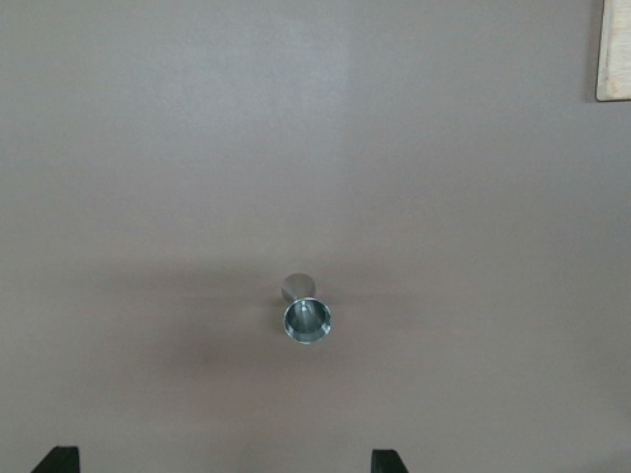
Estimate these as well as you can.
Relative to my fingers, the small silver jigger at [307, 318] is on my right.
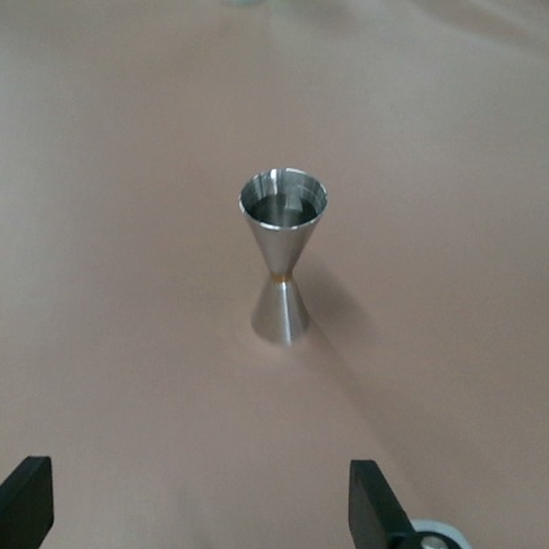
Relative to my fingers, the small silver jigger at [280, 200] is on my right.
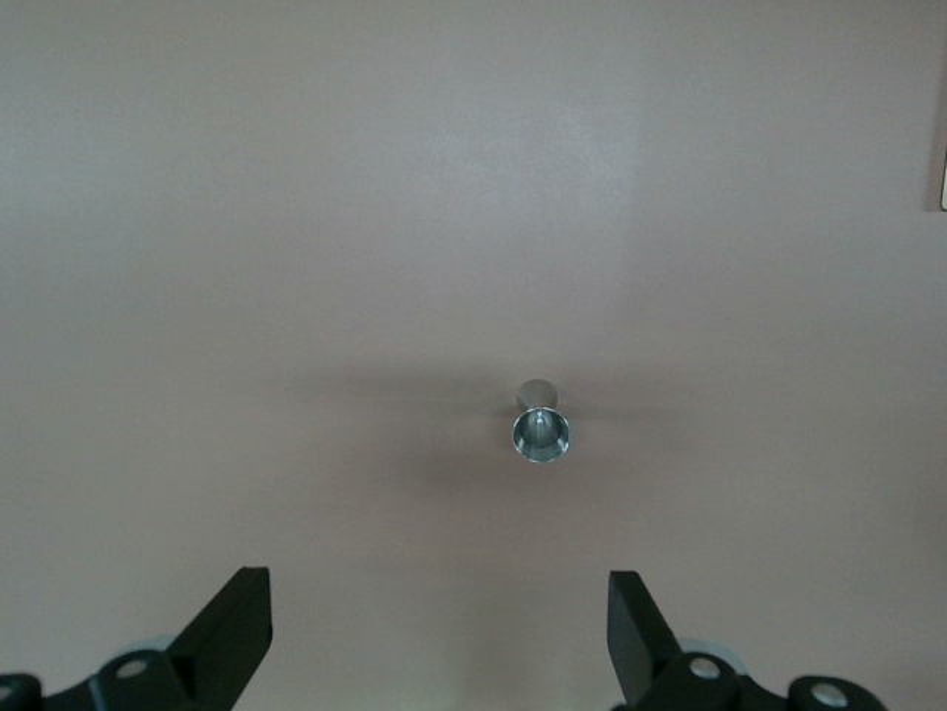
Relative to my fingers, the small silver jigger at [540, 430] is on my right.
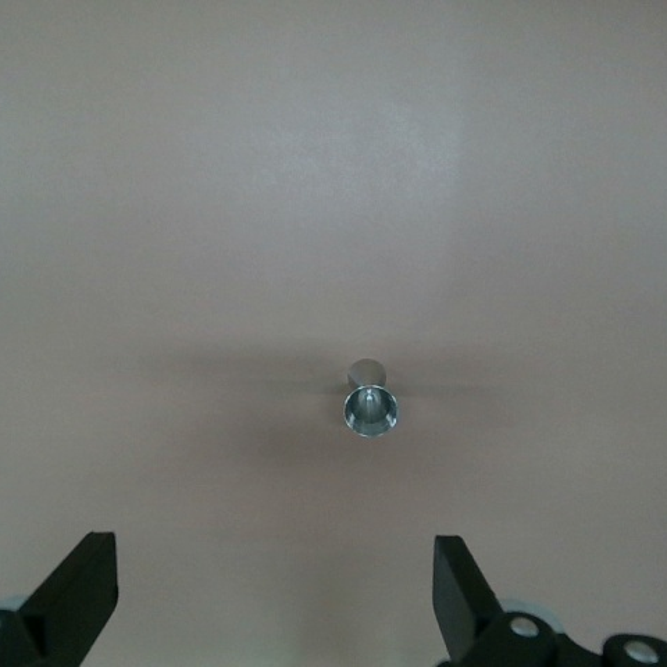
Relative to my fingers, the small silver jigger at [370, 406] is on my right.
